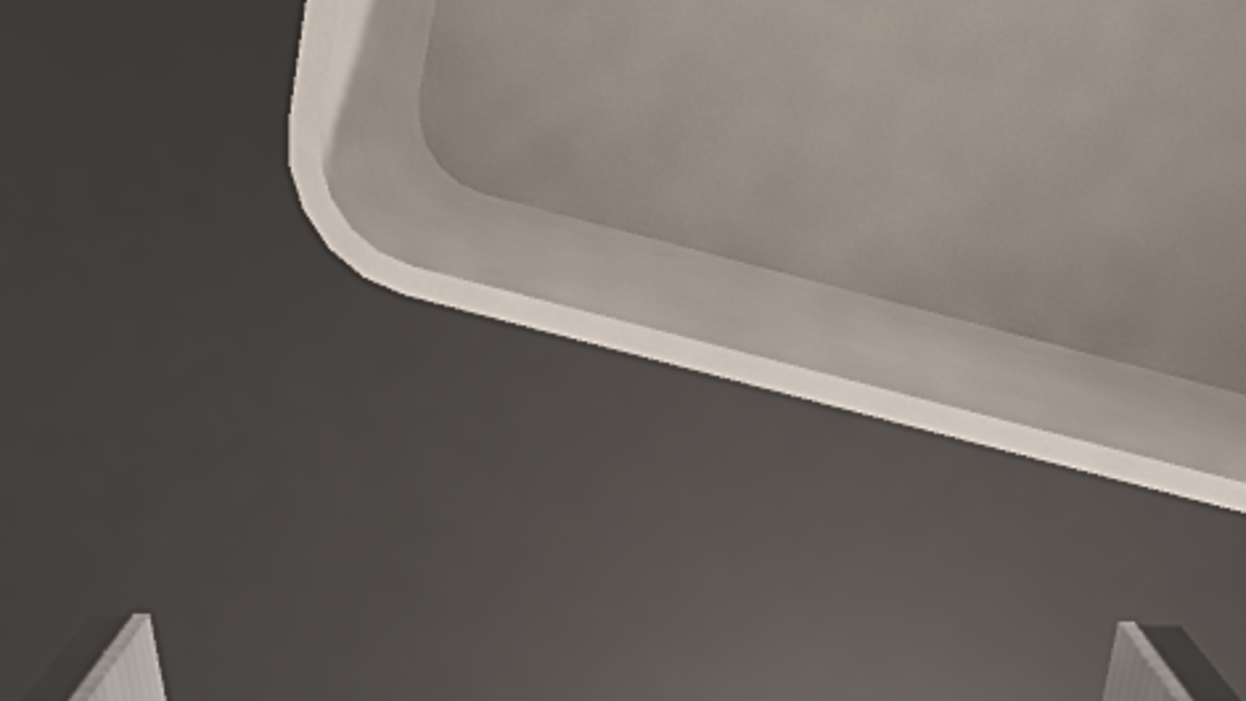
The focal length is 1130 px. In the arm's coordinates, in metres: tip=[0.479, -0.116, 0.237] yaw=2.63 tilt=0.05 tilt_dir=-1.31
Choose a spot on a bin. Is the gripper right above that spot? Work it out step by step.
Bin: pixel (929, 117)
Going straight down, the gripper lands at: (656, 290)
Error right in the image ≈ 0.065 m
Error up in the image ≈ 0.043 m
Image right, in the arm's axes = (cos(yaw), sin(yaw)) = (cos(2.63), sin(2.63)) = (-0.872, 0.490)
Image up, in the arm's axes = (-sin(yaw), cos(yaw)) = (-0.490, -0.872)
Move = error right * image right + error up * image up = 0.065 * (-0.872, 0.490) + 0.043 * (-0.490, -0.872) = (-0.078, -0.006) m
Goal = tip + move = (0.479, -0.116) + (-0.078, -0.006) = (0.401, -0.122) m
Distance to move = sqrt((-0.078)^2 + (-0.006)^2) = 0.078 m
Lined up (within 0.02 m)? 0.078 >= 0.02, so no
